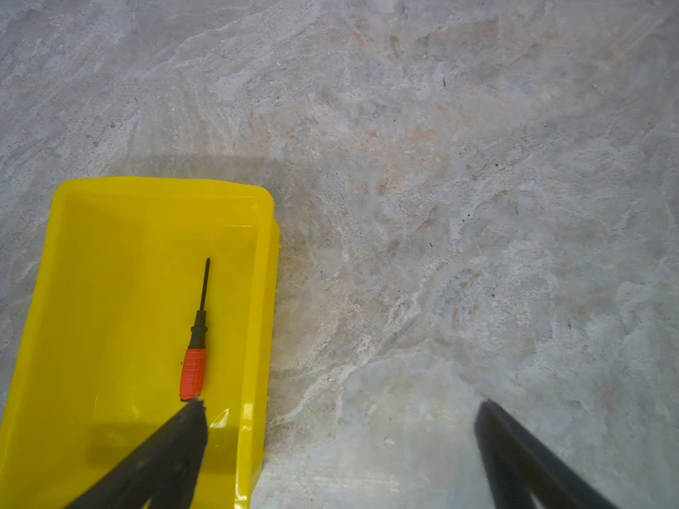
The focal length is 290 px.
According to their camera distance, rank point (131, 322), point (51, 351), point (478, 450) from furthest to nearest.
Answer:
point (131, 322) > point (478, 450) > point (51, 351)

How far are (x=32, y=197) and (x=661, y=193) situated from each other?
0.687 metres

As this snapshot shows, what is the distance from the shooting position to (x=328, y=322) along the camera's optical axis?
0.287 metres

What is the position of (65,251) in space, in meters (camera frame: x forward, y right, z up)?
(0.233, -0.219, 0.002)

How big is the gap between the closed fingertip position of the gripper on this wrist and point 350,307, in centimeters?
19.4

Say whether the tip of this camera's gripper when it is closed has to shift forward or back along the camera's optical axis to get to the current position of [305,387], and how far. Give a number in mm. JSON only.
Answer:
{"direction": "forward", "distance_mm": 180}

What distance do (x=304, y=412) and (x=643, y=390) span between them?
1.068ft

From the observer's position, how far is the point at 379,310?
11.32 inches

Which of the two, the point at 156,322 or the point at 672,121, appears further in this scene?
the point at 672,121

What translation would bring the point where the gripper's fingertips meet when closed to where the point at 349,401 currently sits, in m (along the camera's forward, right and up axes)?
(0.177, 0.009, -0.081)

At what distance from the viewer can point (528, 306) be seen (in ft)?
0.937

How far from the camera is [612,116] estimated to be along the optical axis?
0.324 m

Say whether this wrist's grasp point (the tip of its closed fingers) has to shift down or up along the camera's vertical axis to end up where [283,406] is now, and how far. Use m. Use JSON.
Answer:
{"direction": "down", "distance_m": 0.084}

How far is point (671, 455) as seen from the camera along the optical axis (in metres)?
0.258

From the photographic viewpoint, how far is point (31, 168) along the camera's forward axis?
0.327 m

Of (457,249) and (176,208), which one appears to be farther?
(457,249)

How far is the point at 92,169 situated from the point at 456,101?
1.386 ft

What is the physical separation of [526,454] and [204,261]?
29.4 centimetres

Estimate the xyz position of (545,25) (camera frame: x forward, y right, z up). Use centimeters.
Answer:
(35.1, 25.9, 26.9)

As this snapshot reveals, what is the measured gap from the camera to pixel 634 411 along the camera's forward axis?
10.44 inches

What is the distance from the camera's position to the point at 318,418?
0.885 ft

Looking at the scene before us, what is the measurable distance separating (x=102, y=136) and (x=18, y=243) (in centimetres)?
13.7

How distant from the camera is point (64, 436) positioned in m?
0.243

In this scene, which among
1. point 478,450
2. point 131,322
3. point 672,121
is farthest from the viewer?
point 672,121

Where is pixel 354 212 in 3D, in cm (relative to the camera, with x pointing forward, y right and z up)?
(30.9, 1.6, 4.2)

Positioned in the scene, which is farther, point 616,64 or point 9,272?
point 616,64

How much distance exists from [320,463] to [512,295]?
0.240 m
